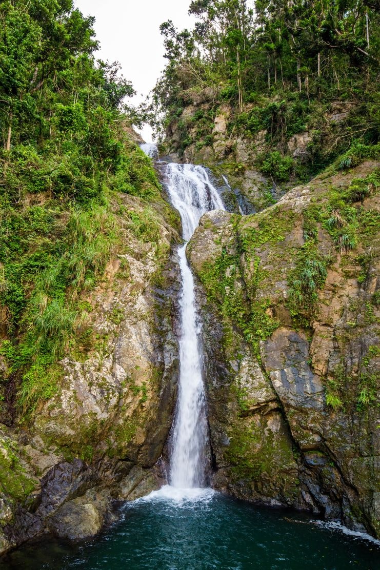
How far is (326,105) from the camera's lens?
15508 mm

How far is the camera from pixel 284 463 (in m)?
7.39

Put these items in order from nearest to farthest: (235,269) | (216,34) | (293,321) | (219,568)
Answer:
(219,568) → (293,321) → (235,269) → (216,34)

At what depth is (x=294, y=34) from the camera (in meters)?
17.1

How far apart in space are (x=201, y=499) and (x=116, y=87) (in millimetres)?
23664

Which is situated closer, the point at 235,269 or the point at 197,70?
the point at 235,269

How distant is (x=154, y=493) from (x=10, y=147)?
11566mm

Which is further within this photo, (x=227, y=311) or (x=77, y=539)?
(x=227, y=311)

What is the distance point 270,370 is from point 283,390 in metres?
0.60

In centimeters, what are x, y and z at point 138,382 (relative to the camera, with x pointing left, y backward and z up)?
(140, -808, -266)

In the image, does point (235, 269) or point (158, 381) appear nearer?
point (158, 381)

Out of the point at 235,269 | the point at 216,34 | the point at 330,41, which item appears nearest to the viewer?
the point at 235,269

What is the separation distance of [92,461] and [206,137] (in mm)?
22937

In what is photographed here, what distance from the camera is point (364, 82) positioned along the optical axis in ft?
44.0

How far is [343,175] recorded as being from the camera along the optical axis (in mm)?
10570

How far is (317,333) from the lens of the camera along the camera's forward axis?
820 centimetres

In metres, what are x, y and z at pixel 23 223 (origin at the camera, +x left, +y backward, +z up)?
(4.92, -8.76, 1.81)

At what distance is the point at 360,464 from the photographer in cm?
654

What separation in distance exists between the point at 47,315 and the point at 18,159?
556 centimetres

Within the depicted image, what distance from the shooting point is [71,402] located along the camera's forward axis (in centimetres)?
711

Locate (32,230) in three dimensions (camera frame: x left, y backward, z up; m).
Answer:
(4.68, -8.83, 1.61)

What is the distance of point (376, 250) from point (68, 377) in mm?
8831

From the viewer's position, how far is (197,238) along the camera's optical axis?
11.9 m
